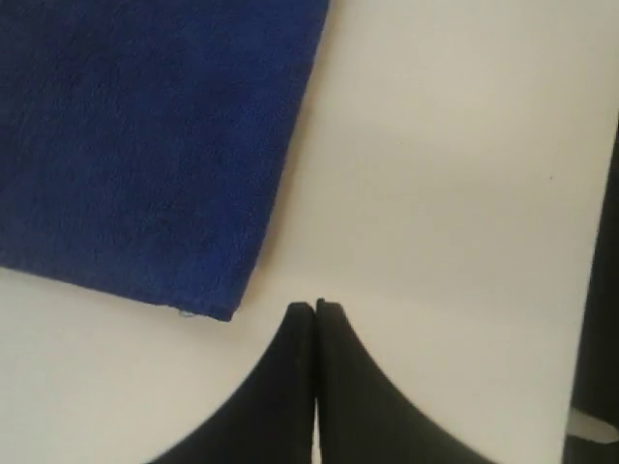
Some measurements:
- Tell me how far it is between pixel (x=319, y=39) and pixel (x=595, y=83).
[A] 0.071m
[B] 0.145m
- B
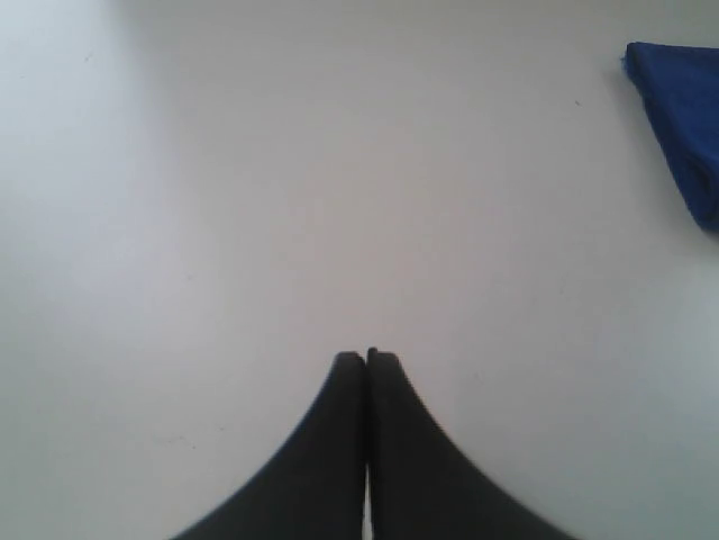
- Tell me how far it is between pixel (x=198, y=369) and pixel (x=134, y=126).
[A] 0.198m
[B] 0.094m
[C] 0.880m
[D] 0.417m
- A
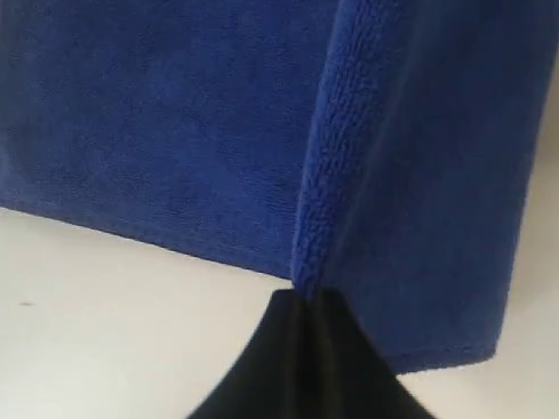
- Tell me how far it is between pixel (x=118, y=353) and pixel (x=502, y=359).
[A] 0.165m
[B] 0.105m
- A
